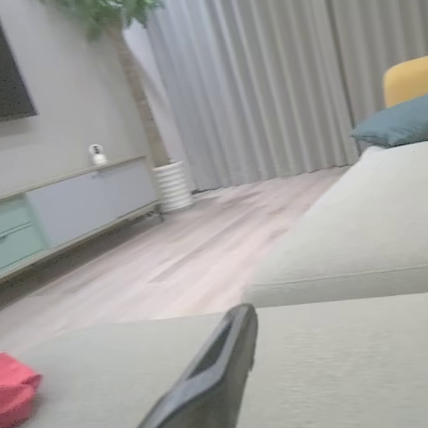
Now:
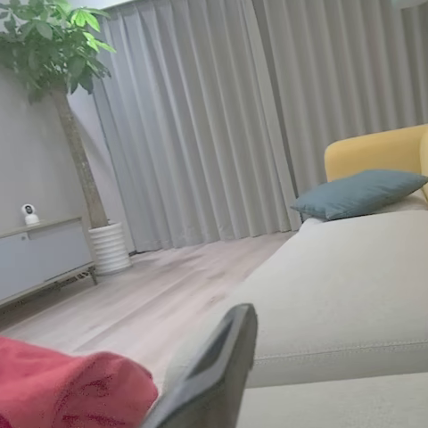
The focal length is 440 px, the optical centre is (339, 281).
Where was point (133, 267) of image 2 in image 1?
[195, 205]
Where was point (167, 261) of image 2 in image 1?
[227, 199]
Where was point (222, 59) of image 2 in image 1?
out of view
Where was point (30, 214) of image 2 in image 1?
[98, 154]
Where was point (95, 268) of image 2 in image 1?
[161, 207]
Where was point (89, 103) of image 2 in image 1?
[144, 38]
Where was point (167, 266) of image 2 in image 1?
[227, 203]
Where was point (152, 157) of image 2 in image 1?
[207, 92]
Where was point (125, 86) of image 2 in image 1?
[177, 19]
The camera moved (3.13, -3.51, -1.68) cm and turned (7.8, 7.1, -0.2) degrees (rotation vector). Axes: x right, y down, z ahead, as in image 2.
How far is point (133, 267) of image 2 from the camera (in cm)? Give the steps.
Same point in image 1: (195, 205)
Lens distortion: small
With the camera's turn undone = (195, 205) rotated by (-7.8, -7.1, 0.2) degrees = (135, 263)
Shift in y = 263 - 267 = -4 px, too small to triangulate
Depth ≈ 352.6 cm
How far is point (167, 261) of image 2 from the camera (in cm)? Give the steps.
Same point in image 1: (227, 199)
Lens distortion: small
With the camera's turn undone = (227, 199) rotated by (-7.8, -7.1, 0.2) degrees = (169, 257)
Shift in y = 257 - 261 = -4 px, too small to triangulate
Depth ≈ 350.3 cm
